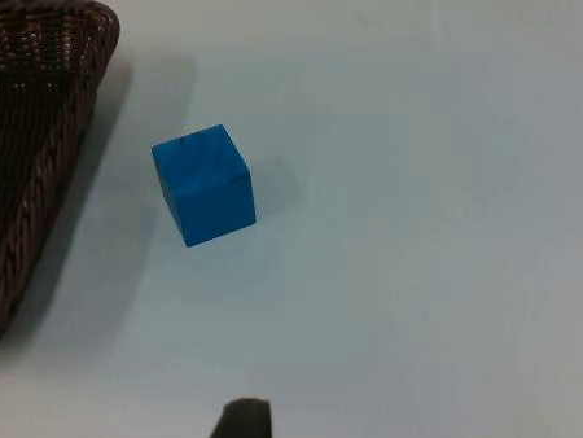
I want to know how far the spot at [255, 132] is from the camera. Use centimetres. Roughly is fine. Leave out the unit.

58

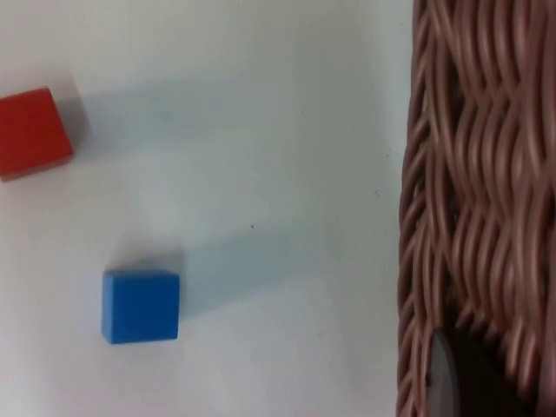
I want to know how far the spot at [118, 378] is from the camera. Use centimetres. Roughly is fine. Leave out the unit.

25

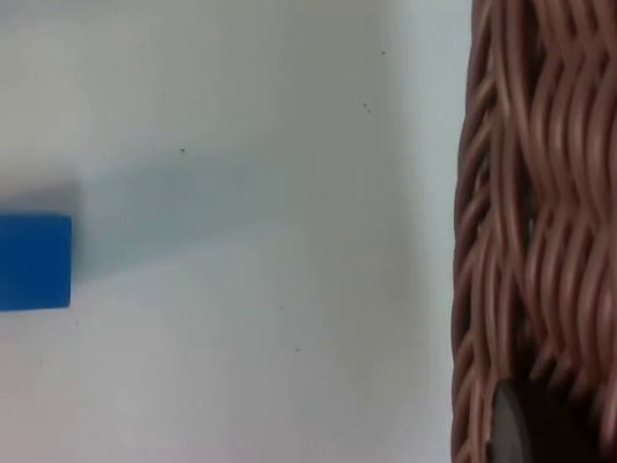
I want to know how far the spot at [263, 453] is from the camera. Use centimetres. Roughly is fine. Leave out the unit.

30

